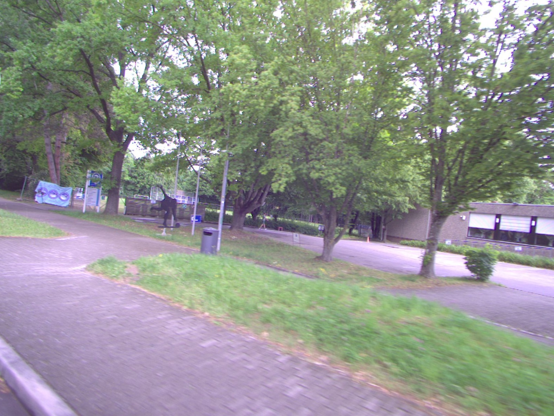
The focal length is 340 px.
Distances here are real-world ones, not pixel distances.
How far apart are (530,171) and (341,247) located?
46.5ft

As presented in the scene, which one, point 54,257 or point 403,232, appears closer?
point 54,257

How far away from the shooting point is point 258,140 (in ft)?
40.4

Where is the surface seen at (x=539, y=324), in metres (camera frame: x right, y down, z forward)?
(6.53, 2.78, 8.22)

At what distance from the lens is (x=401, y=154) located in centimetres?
1141

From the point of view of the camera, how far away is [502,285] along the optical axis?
13.7 m

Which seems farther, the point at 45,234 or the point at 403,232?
the point at 403,232

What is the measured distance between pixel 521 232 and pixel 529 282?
13.3 m

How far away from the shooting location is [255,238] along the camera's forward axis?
68.4ft

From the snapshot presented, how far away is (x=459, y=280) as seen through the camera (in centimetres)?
1369

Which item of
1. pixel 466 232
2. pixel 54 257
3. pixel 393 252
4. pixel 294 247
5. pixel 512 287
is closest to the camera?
pixel 54 257

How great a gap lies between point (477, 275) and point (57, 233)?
649 inches

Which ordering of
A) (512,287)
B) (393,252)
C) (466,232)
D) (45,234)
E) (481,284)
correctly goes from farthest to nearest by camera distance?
(466,232)
(393,252)
(512,287)
(481,284)
(45,234)

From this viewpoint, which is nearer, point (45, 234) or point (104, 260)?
point (104, 260)

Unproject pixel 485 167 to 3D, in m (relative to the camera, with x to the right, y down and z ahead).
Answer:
(5.84, -1.09, 9.41)

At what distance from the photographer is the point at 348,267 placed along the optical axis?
13.8 meters

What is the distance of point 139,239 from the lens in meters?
14.9

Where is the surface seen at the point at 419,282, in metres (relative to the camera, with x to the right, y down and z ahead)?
(5.02, 2.52, 11.76)

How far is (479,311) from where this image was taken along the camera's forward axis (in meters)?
8.99

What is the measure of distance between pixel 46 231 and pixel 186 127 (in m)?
6.50

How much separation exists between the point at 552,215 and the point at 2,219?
3284 centimetres

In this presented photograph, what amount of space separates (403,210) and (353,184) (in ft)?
68.3

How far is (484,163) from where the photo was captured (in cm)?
1099
